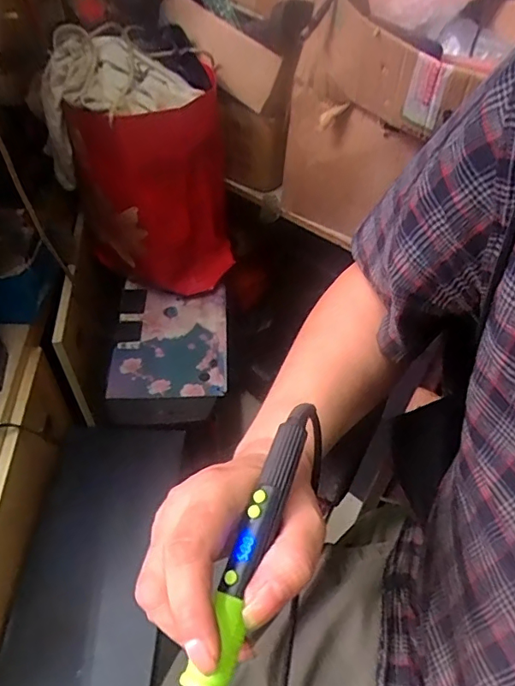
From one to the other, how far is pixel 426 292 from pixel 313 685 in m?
0.317

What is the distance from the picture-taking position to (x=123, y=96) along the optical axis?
77.7 cm

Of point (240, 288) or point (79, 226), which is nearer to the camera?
point (79, 226)

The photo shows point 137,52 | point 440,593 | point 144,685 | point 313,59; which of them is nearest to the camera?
point 440,593

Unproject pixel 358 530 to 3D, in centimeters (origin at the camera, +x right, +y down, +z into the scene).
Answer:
(10.1, 18.6, 51.5)

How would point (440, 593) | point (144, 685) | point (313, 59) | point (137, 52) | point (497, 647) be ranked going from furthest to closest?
point (137, 52) > point (313, 59) > point (144, 685) > point (440, 593) > point (497, 647)

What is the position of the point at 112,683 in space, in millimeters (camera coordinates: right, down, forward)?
(-162, 381, 581)

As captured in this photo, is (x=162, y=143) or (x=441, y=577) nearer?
(x=441, y=577)

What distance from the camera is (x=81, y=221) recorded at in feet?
3.302

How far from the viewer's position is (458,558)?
1.169 feet

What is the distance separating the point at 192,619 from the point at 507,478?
21.5 centimetres

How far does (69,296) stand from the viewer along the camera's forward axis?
927 millimetres

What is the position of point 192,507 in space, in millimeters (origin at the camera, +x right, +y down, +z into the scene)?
(-32, 82, 257)

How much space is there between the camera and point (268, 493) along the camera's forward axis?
26.7cm

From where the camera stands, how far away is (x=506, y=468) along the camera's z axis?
0.327m

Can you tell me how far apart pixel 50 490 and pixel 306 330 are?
490mm

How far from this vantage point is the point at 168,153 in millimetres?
795

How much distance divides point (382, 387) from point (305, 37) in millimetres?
489

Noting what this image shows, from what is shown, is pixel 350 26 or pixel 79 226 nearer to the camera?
pixel 350 26

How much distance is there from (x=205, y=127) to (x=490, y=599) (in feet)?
2.444

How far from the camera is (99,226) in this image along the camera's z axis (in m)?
0.955

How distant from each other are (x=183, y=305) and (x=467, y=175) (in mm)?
784

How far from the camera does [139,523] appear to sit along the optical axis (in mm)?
759
